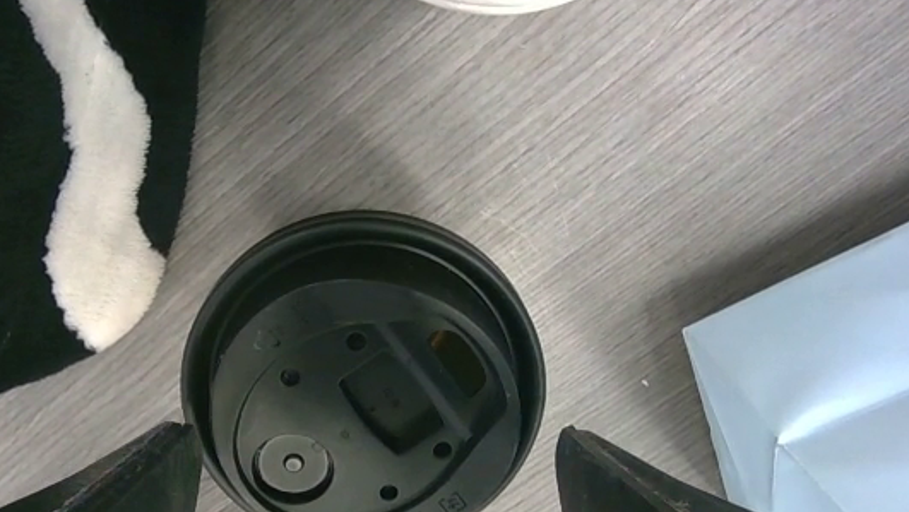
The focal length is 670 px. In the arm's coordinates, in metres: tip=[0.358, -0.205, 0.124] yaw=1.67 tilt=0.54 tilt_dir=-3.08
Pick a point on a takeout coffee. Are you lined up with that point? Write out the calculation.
Takeout coffee: pixel (362, 381)
Spot straight below the gripper: (376, 428)
Gap right in the image ≈ -0.004 m
Gap up in the image ≈ 0.011 m
Image right, in the arm's axes = (cos(yaw), sin(yaw)) = (cos(1.67), sin(1.67)) = (-0.099, 0.995)
Image up, in the arm's axes = (-sin(yaw), cos(yaw)) = (-0.995, -0.099)
Move = gap right × image right + gap up × image up = -0.004 × (-0.099, 0.995) + 0.011 × (-0.995, -0.099) = (-0.011, -0.005) m
New position = tip + move = (0.358, -0.205) + (-0.011, -0.005) = (0.347, -0.210) m
Length of the move = √((-0.011)² + (-0.005)²) = 0.012 m
Lined up (within 0.02 m)? 0.012 < 0.02, so yes
